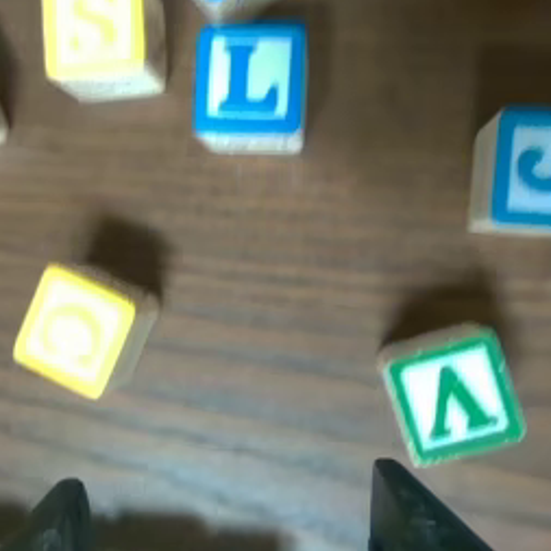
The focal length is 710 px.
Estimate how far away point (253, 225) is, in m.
0.226
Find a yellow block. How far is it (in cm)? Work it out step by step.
Pixel: (79, 319)
Endpoints: (53, 380), (96, 282)
Size in pixels = √((96 - 53)² + (380 - 282)²) = 107 px
Physical size ≈ 3.1 cm
Depth = focal length × physical size / size in pixels = 710 × 3.1 / 107 = 20.6 cm
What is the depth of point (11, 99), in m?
0.239
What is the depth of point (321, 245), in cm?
22.2
